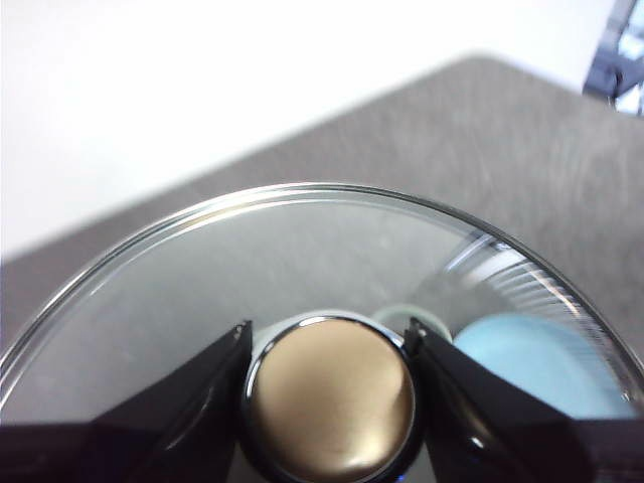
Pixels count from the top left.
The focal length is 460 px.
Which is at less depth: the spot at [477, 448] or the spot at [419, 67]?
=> spot at [477, 448]
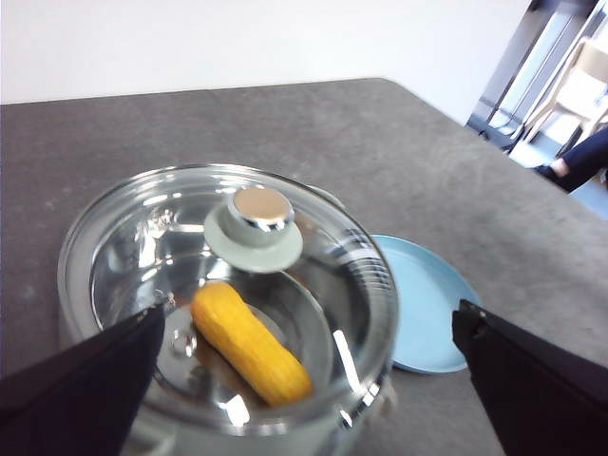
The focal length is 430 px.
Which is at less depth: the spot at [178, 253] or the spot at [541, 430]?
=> spot at [541, 430]
